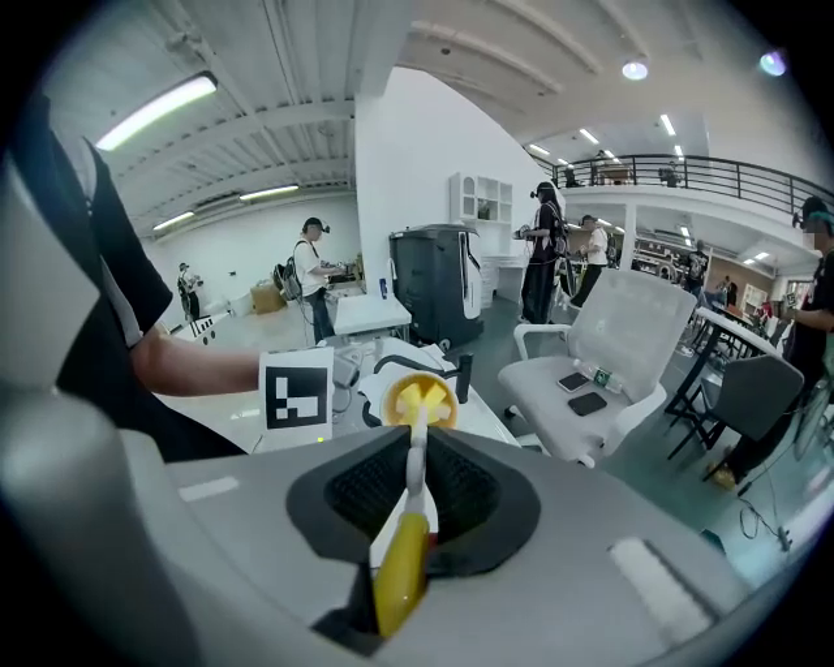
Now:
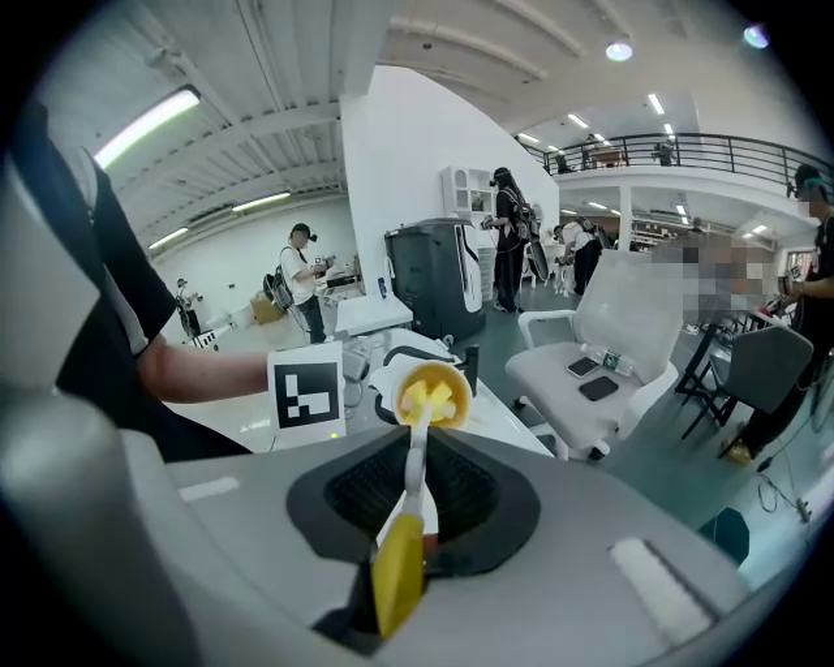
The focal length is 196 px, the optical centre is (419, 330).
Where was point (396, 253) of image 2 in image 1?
[399, 255]
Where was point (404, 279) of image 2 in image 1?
[406, 281]
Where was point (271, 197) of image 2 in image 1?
[279, 188]
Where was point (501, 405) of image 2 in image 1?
[490, 413]
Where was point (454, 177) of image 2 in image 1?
[462, 184]
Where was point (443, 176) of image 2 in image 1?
[452, 182]
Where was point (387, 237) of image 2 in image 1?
[392, 239]
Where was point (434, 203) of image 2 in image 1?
[441, 209]
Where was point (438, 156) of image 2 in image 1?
[448, 162]
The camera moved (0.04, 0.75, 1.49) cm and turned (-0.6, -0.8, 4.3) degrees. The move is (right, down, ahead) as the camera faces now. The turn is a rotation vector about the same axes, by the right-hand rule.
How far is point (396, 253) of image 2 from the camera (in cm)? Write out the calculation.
Match in image 1: (399, 255)
Lens distortion: small
With the camera's turn undone = (399, 255) rotated by (0.6, 0.8, -4.3) degrees = (396, 254)
Parallax in y = 254 - 253 = 1 px, too small to triangulate
Depth by eye ≈ 159.5 cm
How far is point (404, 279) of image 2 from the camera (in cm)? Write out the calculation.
Match in image 1: (406, 281)
Lens distortion: small
With the camera's turn undone = (406, 281) rotated by (0.6, 0.8, -4.3) degrees = (405, 280)
Parallax in x = 405 - 404 = 1 px, too small to triangulate
Depth by eye ≈ 161.2 cm
